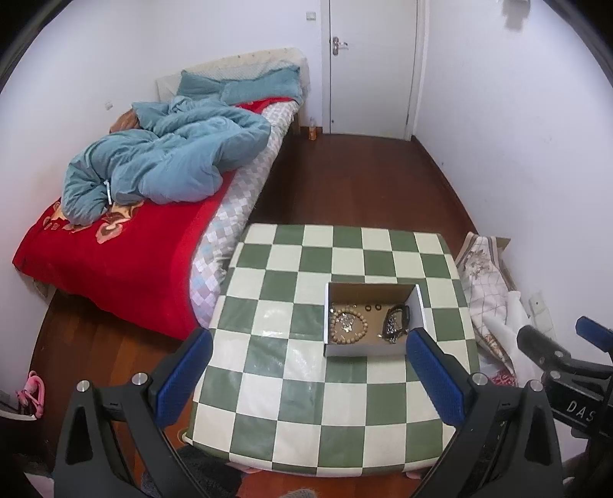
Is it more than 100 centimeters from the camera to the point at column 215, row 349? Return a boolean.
False
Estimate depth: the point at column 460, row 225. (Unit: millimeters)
1296 millimeters.
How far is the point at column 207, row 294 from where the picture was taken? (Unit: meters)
0.526 meters.
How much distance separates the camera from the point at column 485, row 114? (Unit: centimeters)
86.3 centimeters.
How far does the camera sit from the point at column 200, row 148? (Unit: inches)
21.7 inches.
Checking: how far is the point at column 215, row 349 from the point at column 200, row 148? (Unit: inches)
20.5 inches.
